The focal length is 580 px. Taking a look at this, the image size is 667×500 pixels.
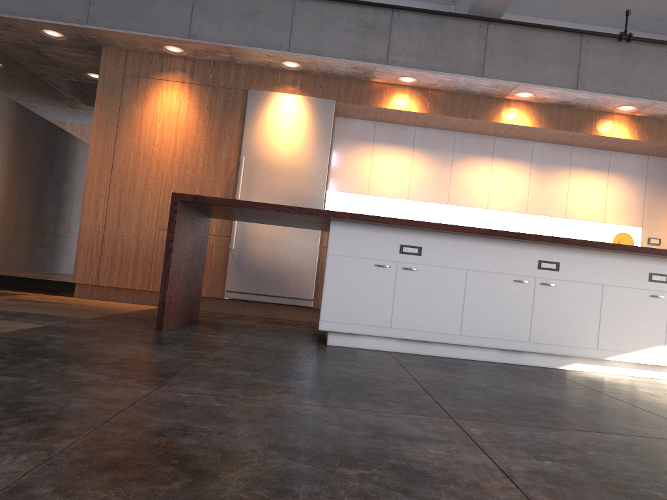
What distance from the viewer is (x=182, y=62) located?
625 centimetres

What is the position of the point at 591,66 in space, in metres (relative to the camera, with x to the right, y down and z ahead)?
(2.44, -2.06, 6.03)

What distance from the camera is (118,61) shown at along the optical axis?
20.4 feet

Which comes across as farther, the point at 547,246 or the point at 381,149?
the point at 381,149

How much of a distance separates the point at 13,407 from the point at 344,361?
200 cm

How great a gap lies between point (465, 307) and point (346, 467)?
290cm

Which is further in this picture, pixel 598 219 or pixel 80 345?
pixel 598 219

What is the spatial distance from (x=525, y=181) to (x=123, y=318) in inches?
190

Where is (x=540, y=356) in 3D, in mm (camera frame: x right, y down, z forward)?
(1361, 701, 4306)

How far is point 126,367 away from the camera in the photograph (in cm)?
247

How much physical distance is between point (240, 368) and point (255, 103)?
4.15m

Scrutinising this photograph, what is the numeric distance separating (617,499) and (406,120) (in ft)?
19.0

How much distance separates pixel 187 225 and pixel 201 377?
2137 millimetres

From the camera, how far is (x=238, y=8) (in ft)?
19.1

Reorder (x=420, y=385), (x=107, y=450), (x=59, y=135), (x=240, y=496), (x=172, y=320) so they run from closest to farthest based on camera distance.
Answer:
(x=240, y=496) < (x=107, y=450) < (x=420, y=385) < (x=172, y=320) < (x=59, y=135)

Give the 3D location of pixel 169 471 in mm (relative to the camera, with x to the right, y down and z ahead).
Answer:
(-420, 466, 1288)

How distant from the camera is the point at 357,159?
6887mm

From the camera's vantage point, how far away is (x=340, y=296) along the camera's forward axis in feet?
13.7

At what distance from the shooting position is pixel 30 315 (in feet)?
13.3

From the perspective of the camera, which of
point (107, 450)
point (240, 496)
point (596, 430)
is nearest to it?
point (240, 496)

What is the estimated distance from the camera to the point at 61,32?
234 inches

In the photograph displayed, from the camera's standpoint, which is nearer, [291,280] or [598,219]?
[291,280]

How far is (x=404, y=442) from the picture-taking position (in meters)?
1.75
